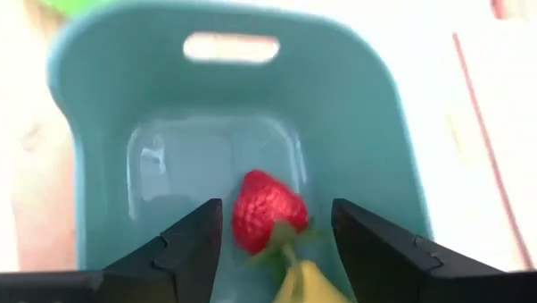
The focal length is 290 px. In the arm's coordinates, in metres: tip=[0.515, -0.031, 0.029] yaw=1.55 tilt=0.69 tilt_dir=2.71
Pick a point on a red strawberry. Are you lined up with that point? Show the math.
Red strawberry: at (268, 213)
Where the gripper would land if it went straight down: (280, 213)
Error right in the picture ≈ -0.005 m
Error up in the picture ≈ 0.000 m
Picture right, in the arm's axes = (cos(yaw), sin(yaw)) = (cos(1.55), sin(1.55)) = (0.021, 1.000)
Picture up, in the arm's axes = (-sin(yaw), cos(yaw)) = (-1.000, 0.021)
Move = error right × picture right + error up × picture up = -0.005 × (0.021, 1.000) + 0.000 × (-1.000, 0.021) = (0.000, -0.005) m
Target = tip + move = (0.515, -0.031) + (0.000, -0.005) = (0.515, -0.036) m
Distance to move = √(0.000² + (-0.005)²) = 0.005 m
Lined up (within 0.02 m)? 0.005 < 0.02, so yes
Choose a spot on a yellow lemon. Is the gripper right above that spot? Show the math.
Yellow lemon: at (310, 292)
Where the gripper would land if it went straight down: (280, 213)
Error right in the picture ≈ 0.008 m
Error up in the picture ≈ -0.027 m
Picture right, in the arm's axes = (cos(yaw), sin(yaw)) = (cos(1.55), sin(1.55)) = (0.021, 1.000)
Picture up, in the arm's axes = (-sin(yaw), cos(yaw)) = (-1.000, 0.021)
Move = error right × picture right + error up × picture up = 0.008 × (0.021, 1.000) + (-0.027) × (-1.000, 0.021) = (0.027, 0.007) m
Target = tip + move = (0.515, -0.031) + (0.027, 0.007) = (0.542, -0.024) m
Distance to move = √(0.027² + 0.007²) = 0.028 m
Lined up (within 0.02 m)? 0.028 ≥ 0.02, so no
